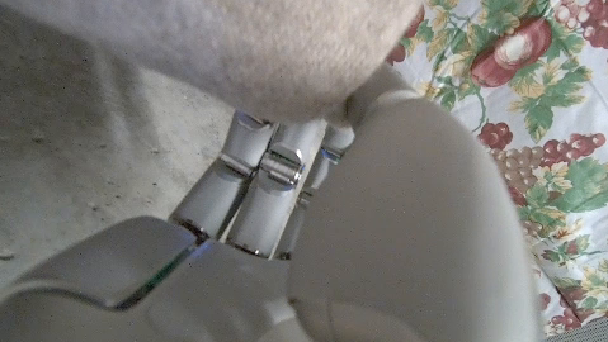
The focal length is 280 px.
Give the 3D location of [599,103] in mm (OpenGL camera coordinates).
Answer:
(395, 84, -345)

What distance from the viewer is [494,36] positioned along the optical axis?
37.8cm

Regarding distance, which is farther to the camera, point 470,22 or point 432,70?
point 432,70

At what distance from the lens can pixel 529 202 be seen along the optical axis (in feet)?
1.34

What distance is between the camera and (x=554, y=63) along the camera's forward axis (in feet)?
1.16

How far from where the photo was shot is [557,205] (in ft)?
1.28

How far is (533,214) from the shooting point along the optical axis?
0.41m

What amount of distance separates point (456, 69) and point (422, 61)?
52 mm

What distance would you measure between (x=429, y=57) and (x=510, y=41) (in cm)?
10.6

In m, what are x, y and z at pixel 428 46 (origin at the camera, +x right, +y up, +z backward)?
(0.192, 0.176, -0.425)

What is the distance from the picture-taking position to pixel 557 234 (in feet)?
1.31

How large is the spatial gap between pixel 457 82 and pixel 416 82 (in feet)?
0.20

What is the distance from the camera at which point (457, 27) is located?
398 millimetres

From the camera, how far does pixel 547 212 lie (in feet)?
1.31

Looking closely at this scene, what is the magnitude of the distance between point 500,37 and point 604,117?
0.17 metres

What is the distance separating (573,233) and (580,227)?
1.3 cm

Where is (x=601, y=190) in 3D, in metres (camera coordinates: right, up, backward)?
(0.428, -0.026, -0.365)

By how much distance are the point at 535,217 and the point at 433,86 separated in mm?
251

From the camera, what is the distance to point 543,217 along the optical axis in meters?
0.40
